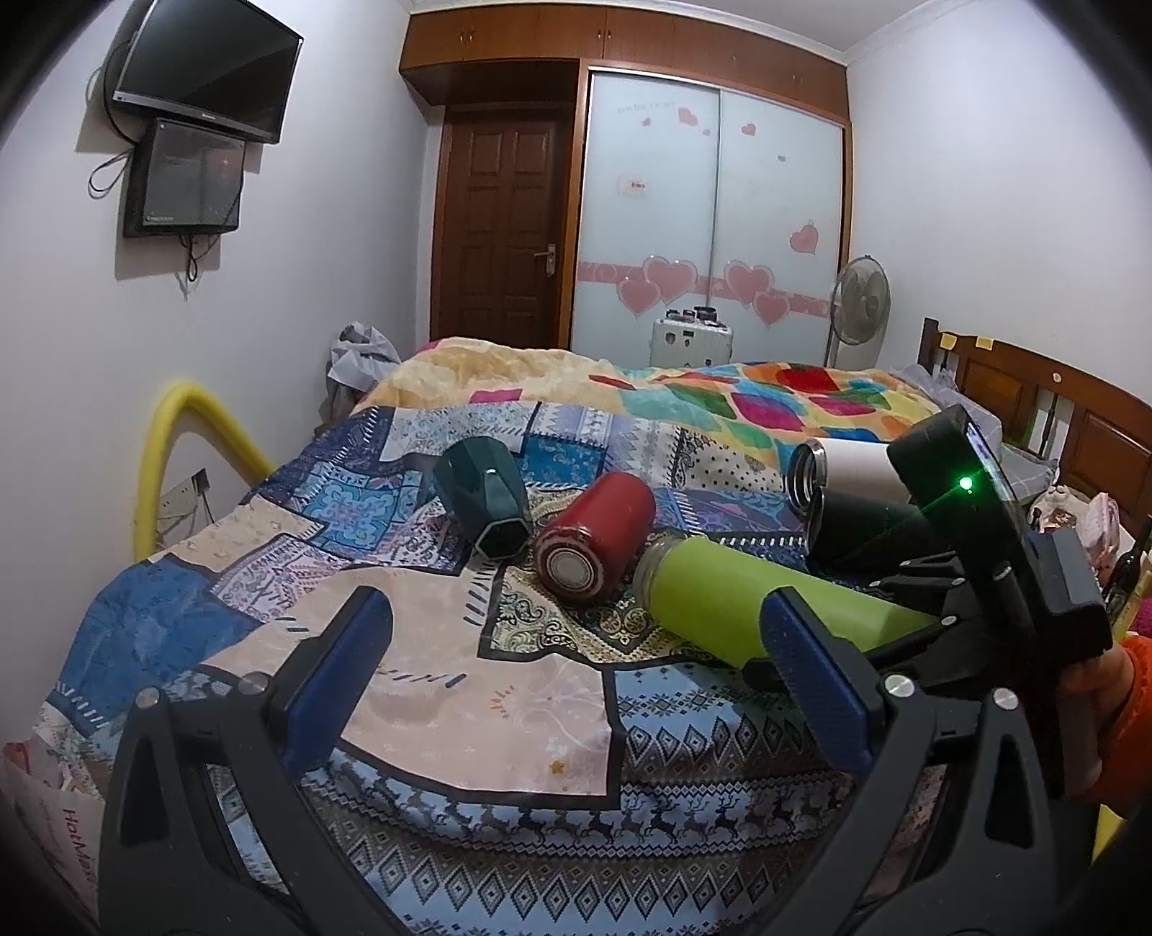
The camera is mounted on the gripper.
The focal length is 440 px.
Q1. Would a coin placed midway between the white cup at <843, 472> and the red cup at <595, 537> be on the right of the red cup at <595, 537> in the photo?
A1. Yes

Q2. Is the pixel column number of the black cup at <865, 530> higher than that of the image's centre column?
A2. Yes

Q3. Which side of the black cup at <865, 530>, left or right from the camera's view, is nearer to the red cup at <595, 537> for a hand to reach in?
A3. Left

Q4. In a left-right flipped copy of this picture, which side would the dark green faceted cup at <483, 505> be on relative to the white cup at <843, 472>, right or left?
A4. Right

